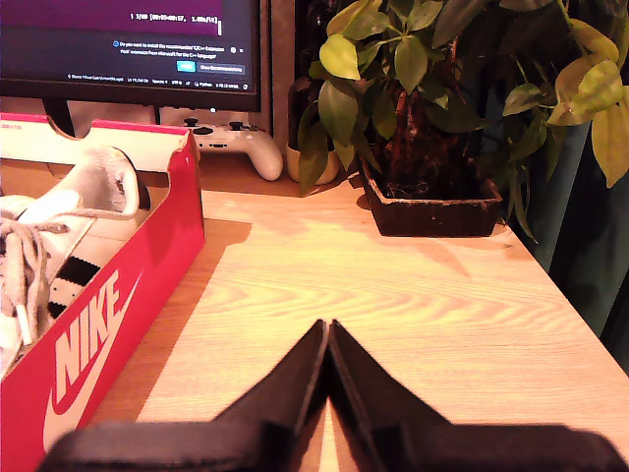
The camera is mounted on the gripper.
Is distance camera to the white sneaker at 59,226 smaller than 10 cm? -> No
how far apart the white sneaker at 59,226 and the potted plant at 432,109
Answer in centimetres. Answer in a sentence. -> The distance separating the white sneaker at 59,226 and the potted plant at 432,109 is roughly 32.8 cm.
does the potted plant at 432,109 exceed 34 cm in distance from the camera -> Yes
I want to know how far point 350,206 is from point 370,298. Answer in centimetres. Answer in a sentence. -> The vector from point 350,206 to point 370,298 has a length of 17.2 cm.
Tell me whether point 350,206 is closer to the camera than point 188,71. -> No
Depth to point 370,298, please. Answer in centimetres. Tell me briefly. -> From the lens, point 370,298 is about 37.3 cm away.
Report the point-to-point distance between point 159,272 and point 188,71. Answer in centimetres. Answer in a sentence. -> Point 188,71 lies at a distance from point 159,272 of about 20.7 cm.
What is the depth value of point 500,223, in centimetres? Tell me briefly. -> In camera coordinates, point 500,223 has a depth of 49.8 cm.
